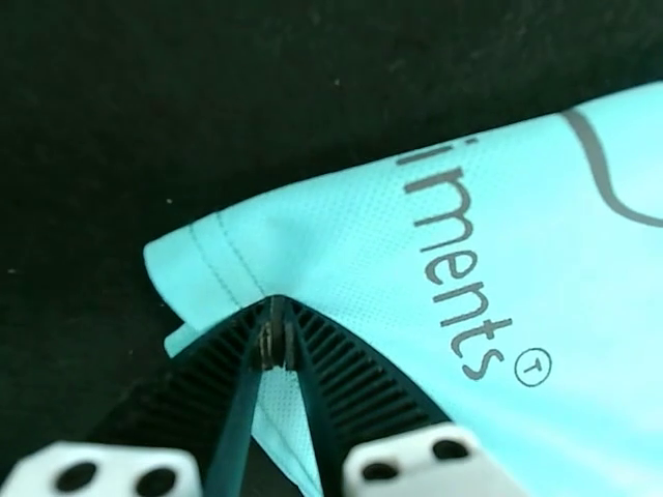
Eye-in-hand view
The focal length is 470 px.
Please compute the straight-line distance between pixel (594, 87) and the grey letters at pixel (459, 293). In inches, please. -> Just about 2.8 in.
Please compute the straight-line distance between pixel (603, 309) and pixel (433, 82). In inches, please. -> Just about 3.4 in.
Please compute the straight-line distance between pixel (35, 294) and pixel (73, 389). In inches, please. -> Just about 1.3 in.
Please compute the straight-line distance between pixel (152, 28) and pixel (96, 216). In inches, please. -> Just about 2.1 in.
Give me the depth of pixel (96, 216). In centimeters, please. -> Depth: 13.0 cm.
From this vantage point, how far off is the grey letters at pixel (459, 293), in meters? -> 0.138 m from the camera.
